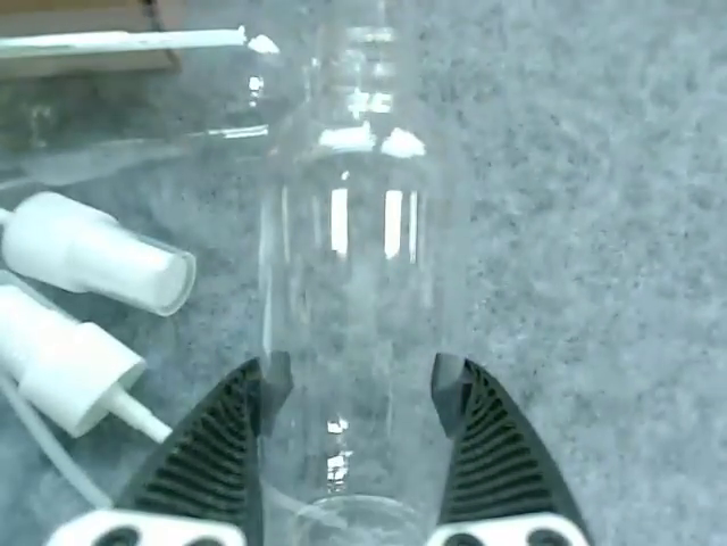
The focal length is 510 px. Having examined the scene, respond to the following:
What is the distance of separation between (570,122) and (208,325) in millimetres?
126

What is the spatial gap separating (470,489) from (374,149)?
9.2cm

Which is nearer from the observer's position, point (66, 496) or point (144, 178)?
point (66, 496)

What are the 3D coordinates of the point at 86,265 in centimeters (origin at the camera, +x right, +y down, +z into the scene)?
(-7.1, -0.2, 12.6)

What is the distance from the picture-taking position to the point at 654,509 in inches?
5.36

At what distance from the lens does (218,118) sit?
0.506ft

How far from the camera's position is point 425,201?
0.483ft

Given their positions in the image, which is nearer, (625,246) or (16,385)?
(16,385)

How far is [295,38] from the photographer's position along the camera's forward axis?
163 mm

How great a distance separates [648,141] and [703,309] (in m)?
0.06

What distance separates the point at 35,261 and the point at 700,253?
0.18 meters

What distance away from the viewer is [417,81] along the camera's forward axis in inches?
6.39

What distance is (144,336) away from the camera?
5.42 inches

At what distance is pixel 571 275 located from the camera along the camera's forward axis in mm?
150

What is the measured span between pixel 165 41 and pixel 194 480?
0.342 ft

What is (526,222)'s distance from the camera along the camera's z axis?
153mm

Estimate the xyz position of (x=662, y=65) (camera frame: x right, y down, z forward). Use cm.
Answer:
(9.5, -6.9, 17.0)

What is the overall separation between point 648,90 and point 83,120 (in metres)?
0.18

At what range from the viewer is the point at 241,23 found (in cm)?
16.3

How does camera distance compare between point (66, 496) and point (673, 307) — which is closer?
point (66, 496)

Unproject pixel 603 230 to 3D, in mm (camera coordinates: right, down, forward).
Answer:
(68, -13, 154)
